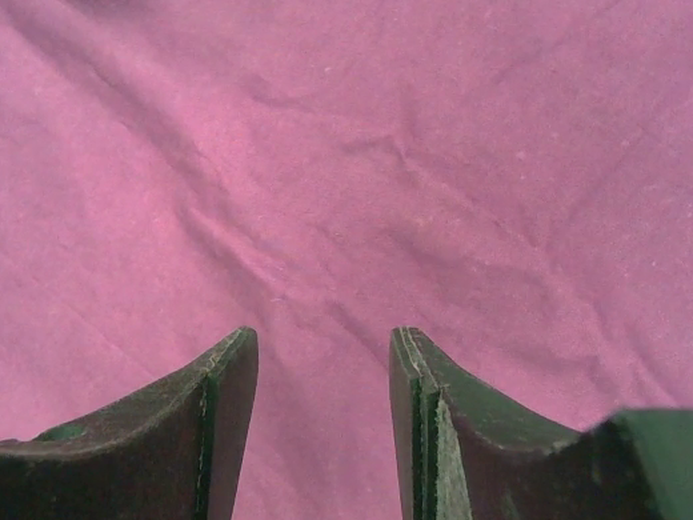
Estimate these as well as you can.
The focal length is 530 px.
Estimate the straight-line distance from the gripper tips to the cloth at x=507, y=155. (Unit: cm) 13.5 cm
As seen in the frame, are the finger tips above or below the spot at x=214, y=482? above
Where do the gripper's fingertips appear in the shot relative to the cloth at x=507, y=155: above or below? below
